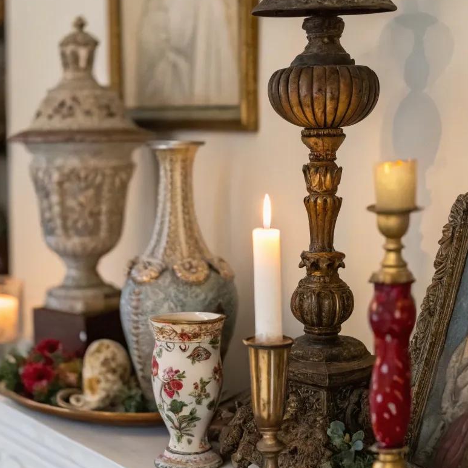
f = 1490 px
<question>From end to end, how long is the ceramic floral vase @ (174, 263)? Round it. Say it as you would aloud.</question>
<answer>twenty-six centimetres</answer>
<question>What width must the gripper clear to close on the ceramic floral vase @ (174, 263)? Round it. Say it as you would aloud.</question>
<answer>ten centimetres</answer>
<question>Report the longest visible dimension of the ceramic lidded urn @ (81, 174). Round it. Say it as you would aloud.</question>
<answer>thirty-three centimetres</answer>
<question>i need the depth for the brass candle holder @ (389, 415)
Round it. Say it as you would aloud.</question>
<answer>one hundred thirteen centimetres</answer>
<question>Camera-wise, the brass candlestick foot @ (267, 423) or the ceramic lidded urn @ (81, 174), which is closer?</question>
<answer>the brass candlestick foot</answer>
